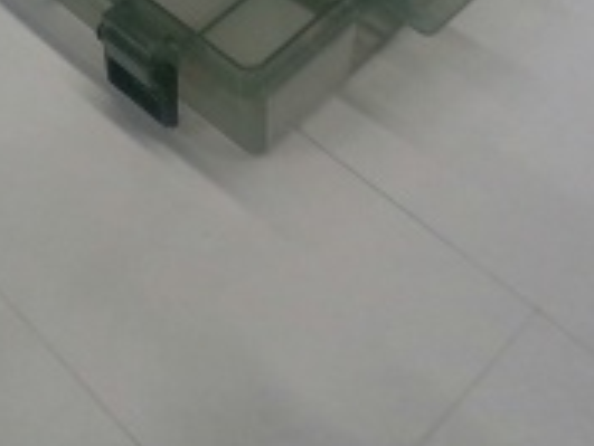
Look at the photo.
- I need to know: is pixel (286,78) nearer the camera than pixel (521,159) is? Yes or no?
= Yes.
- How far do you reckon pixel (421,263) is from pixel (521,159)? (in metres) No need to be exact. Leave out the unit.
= 0.04
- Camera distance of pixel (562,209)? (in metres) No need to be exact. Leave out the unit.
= 0.20
